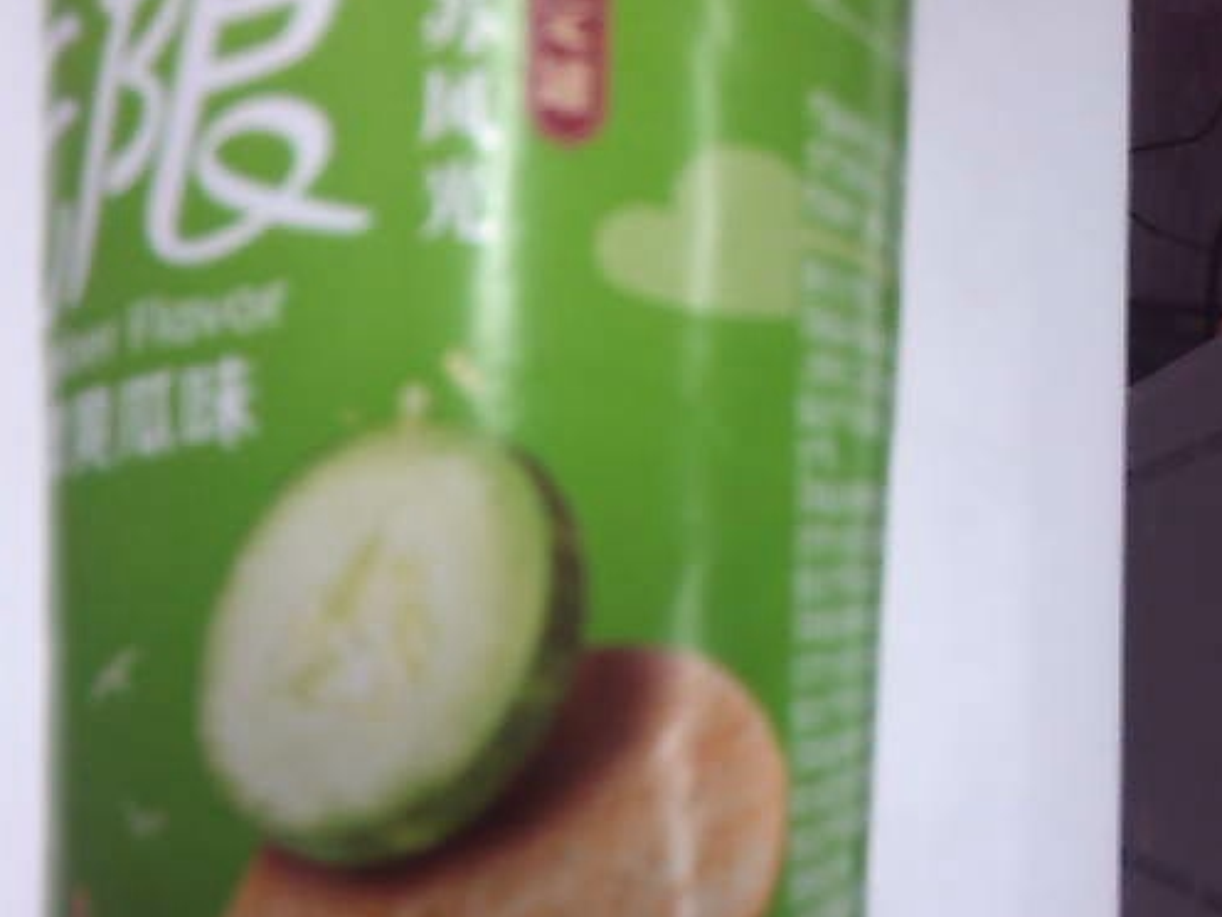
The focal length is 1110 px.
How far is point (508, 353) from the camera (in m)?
0.060
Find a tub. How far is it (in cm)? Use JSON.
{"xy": [464, 518], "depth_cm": 6.0}
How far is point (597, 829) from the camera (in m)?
0.062
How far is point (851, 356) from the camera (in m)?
0.072
